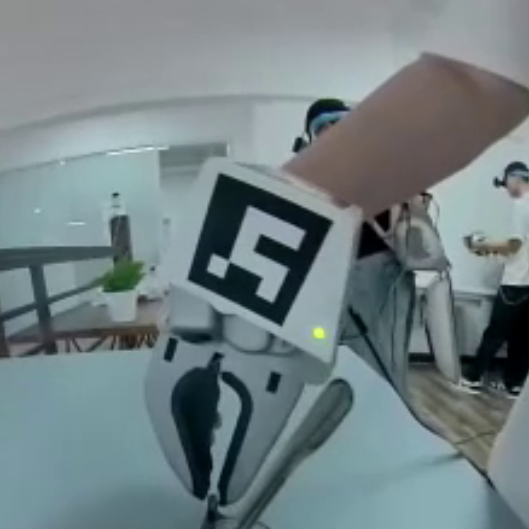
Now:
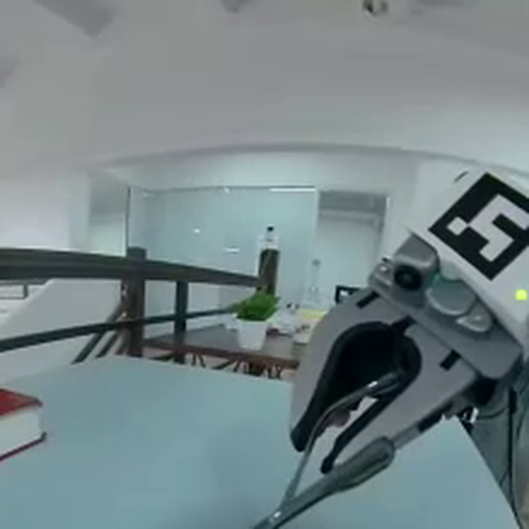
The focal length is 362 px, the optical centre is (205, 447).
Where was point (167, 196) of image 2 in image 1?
[0, 180]
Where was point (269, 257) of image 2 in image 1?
[119, 223]
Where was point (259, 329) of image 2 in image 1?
[129, 299]
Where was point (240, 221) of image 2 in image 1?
[82, 192]
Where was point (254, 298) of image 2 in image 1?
[117, 268]
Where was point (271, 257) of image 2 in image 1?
[121, 223]
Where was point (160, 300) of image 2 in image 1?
[15, 290]
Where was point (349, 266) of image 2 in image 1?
hidden
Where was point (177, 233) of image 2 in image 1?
[17, 216]
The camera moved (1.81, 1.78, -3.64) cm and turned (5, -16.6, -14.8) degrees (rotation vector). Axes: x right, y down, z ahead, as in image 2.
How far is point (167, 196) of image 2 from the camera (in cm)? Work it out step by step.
Same point in image 1: (0, 180)
Lens distortion: too large to triangulate
Estimated depth ≈ 493.5 cm
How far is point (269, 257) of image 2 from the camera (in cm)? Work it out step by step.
Same point in image 1: (119, 223)
Lens distortion: too large to triangulate
Estimated depth ≈ 307.8 cm
